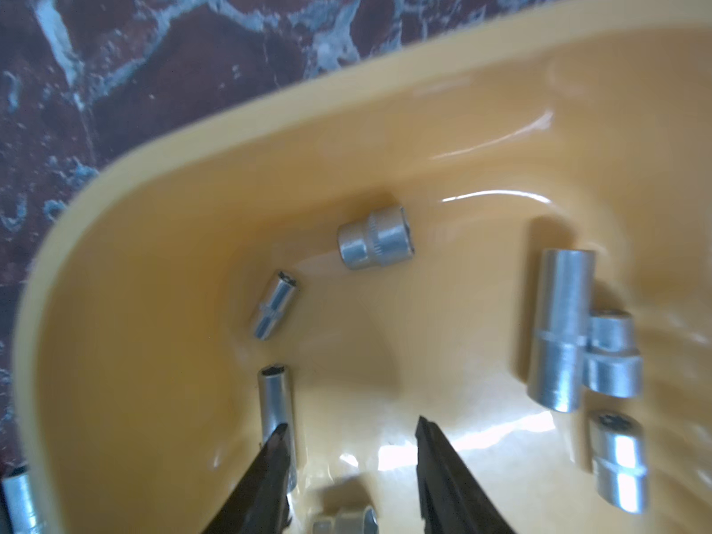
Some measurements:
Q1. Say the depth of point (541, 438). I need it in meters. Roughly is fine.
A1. Estimated at 0.11m.

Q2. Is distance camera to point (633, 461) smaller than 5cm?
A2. no

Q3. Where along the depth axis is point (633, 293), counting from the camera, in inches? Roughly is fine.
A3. That's 4in.

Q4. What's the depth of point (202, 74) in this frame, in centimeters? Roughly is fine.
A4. The depth is 12cm.

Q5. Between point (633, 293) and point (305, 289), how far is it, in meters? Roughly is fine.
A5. They're about 0.11m apart.

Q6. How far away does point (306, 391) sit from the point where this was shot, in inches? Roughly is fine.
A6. Estimated at 5in.

